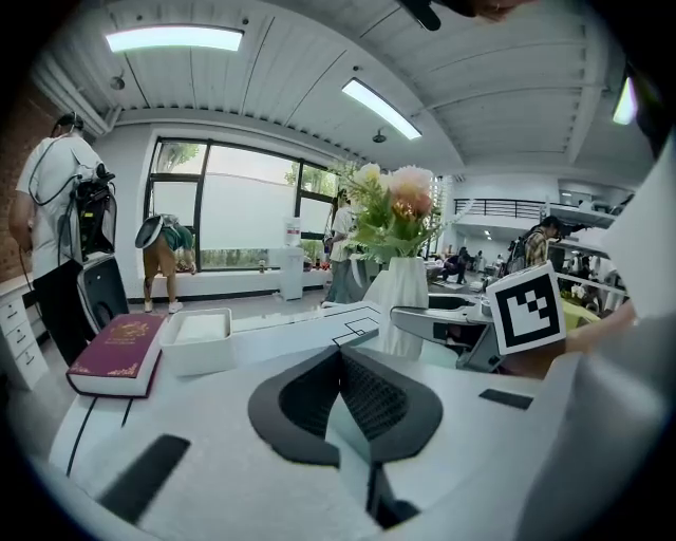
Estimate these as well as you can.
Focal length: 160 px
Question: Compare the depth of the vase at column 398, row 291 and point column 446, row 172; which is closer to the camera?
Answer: vase at column 398, row 291

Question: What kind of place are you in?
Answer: A large indoor workspace

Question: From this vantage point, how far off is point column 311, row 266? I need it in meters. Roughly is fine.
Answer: 3.1

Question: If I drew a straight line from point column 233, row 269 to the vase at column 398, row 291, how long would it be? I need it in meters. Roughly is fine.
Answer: 2.9

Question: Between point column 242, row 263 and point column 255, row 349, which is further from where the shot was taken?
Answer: point column 242, row 263

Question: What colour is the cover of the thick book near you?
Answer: Dark purple-red

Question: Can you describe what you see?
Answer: A black-jawed gripper is over a white tabletop with a thick book, a white tray and a vase of flowers, while several people work in a bright room behind.

